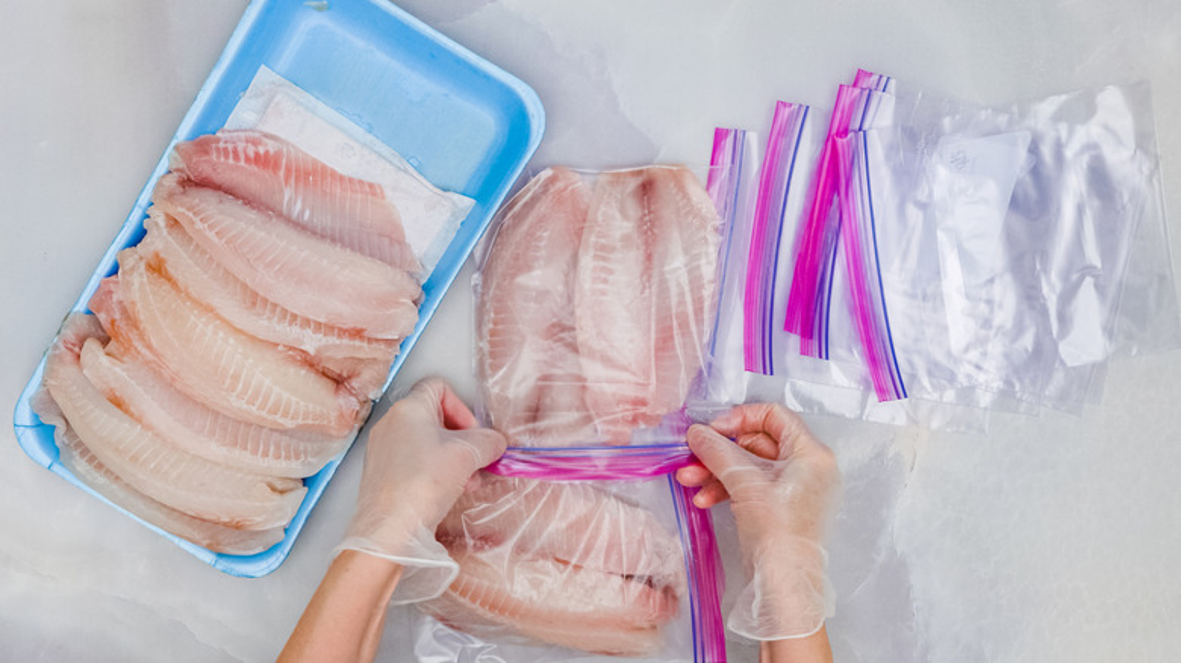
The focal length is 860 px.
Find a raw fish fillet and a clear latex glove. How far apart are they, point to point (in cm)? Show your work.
Raw fish fillet: pixel (533, 317), depth ≈ 58.8 cm
Clear latex glove: pixel (771, 513), depth ≈ 53.9 cm
Difference across the image ≈ 19.6 cm
Depth difference = 58.8 − 53.9 = 4.9 cm
Distance = √(difference across the image² + depth difference²) = √(19.6² + 4.9²) = 20.2 cm
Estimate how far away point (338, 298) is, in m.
0.544
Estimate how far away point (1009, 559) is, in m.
0.641
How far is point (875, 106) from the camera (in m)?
0.614
